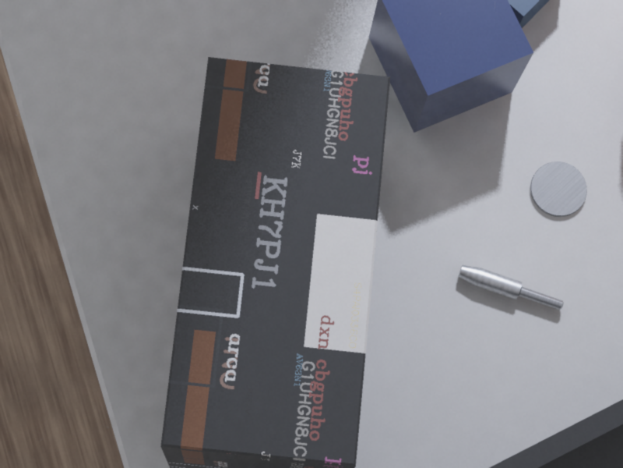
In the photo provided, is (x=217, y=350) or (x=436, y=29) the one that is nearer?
(x=217, y=350)

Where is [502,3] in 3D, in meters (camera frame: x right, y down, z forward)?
(0.073, -0.088, 0.566)

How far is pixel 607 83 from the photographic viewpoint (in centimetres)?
60.8

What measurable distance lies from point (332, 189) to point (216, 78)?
2.23 inches

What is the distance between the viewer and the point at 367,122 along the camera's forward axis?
0.516 m

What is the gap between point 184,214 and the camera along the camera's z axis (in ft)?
1.919

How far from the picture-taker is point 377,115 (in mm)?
517

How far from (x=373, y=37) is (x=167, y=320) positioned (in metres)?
0.141

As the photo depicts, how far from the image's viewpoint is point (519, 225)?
591 millimetres

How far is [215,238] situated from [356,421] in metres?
0.078

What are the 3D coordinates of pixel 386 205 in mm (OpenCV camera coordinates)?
(30, -11, 590)

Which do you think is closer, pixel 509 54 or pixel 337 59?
pixel 509 54

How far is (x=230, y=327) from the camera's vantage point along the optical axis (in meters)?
0.496

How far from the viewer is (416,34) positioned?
1.840ft

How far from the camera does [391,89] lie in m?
0.602

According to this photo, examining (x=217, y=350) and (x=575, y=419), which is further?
(x=575, y=419)

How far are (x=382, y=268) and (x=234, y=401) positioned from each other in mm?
116
